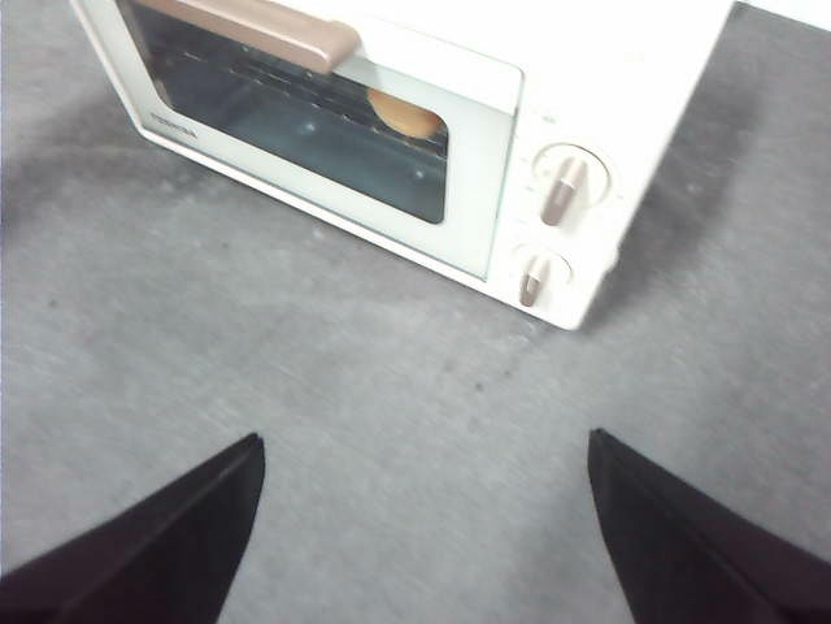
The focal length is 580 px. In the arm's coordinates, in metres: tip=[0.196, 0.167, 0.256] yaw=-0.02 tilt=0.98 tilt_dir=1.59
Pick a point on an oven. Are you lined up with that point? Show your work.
Oven: at (610, 78)
Where the gripper would land if lowered straight down: (443, 616)
Offset right in the picture ≈ 0.071 m
Offset up in the picture ≈ 0.164 m
Picture right, in the arm's axes = (cos(yaw), sin(yaw)) = (cos(-0.02), sin(-0.02)) = (1.000, -0.020)
Picture up, in the arm's axes = (-sin(yaw), cos(yaw)) = (0.020, 1.000)
Move = offset right × picture right + offset up × picture up = 0.071 × (1.000, -0.020) + 0.164 × (0.020, 1.000) = (0.074, 0.163) m
Goal = tip + move = (0.196, 0.167) + (0.074, 0.163) = (0.270, 0.330) m
Distance to move = √(0.074² + 0.163²) = 0.179 m
Lined up (within 0.02 m)? 0.179 ≥ 0.02, so no
